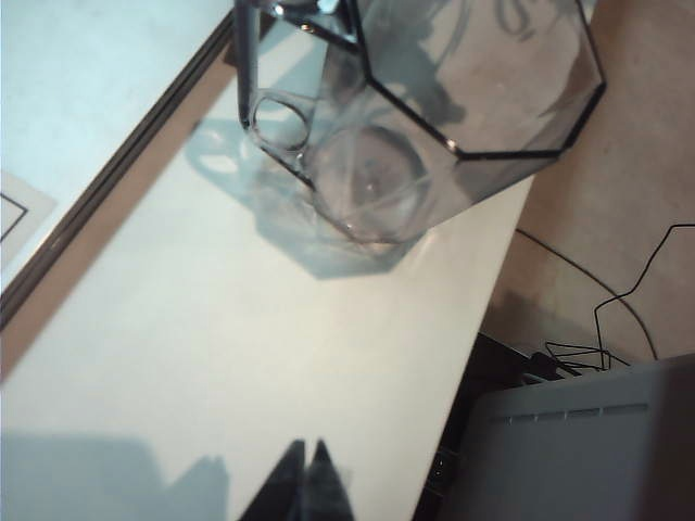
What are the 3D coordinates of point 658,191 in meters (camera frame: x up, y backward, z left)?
(0.176, -1.238, -0.754)

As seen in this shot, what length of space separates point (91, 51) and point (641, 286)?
1.24 metres

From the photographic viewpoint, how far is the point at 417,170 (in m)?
0.15

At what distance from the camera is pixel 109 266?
192 mm

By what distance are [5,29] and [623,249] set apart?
48.84 inches

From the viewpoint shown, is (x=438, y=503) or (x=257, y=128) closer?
(x=257, y=128)

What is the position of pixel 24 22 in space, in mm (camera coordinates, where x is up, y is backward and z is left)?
(91, -185, 125)

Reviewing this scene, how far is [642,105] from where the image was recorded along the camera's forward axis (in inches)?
50.84

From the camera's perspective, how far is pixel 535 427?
0.64m

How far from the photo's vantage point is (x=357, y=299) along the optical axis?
0.22 metres

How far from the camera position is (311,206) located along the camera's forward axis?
222mm

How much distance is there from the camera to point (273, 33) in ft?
0.78

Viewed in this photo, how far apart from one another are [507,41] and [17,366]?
8.03 inches

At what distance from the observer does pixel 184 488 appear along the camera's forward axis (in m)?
0.18

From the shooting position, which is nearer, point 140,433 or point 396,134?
point 396,134

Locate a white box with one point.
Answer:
(585,445)

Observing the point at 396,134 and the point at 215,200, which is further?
the point at 215,200

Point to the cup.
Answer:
(433, 98)

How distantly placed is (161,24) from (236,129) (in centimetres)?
4.9
